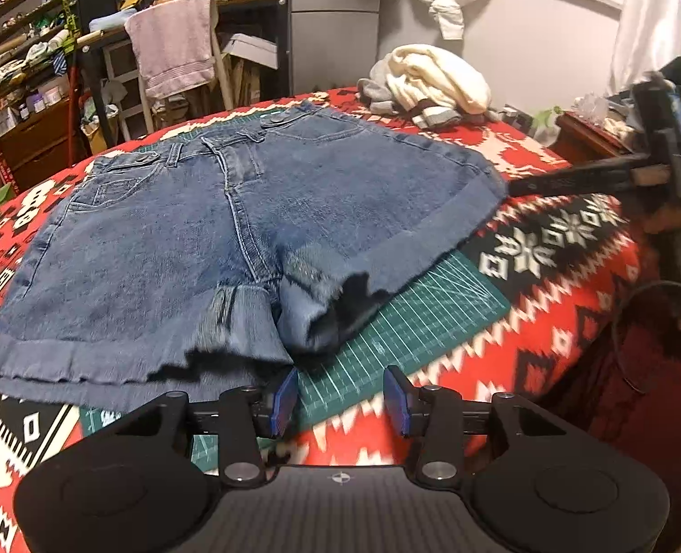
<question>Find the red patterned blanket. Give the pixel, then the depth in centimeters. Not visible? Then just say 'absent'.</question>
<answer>(543,270), 25.2 centimetres</answer>
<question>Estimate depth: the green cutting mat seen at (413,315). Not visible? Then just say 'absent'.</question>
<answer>About 21.6 centimetres.</answer>
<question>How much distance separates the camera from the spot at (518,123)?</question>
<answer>About 115.2 centimetres.</answer>
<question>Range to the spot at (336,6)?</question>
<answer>About 129.6 centimetres.</answer>
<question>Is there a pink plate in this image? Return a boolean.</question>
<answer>False</answer>
